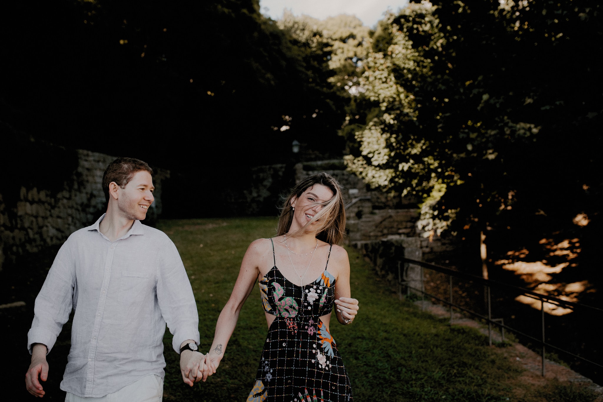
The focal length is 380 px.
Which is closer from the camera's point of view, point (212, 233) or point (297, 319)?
point (297, 319)

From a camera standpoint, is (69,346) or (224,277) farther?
(224,277)

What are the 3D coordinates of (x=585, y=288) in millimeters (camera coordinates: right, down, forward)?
(6796, 2100, 9039)

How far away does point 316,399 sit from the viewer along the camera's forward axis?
2107 mm

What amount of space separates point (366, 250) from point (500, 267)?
5.27 metres

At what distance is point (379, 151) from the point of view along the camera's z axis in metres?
13.5

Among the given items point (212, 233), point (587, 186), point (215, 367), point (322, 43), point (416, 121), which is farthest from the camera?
point (322, 43)

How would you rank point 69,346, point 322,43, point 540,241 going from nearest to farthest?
point 69,346 → point 540,241 → point 322,43

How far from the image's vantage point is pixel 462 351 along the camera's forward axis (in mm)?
5270

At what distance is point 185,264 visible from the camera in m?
9.01

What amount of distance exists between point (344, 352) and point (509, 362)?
2173mm

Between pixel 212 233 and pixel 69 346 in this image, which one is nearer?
pixel 69 346

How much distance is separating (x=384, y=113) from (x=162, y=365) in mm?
11755

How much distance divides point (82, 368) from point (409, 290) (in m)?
7.28

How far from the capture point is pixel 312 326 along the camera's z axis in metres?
2.30

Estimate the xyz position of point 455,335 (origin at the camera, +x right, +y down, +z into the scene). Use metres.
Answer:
(2.41, 2.11, 5.91)

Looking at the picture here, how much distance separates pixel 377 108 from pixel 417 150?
6.71 meters

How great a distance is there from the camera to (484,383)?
4340 mm

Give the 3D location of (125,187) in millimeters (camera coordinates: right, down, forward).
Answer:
(-1050, -79, 2254)

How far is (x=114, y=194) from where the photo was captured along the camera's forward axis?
2279 millimetres

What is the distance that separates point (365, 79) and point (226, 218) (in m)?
8.94

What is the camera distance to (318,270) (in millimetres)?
2416

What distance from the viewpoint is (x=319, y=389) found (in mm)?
2133
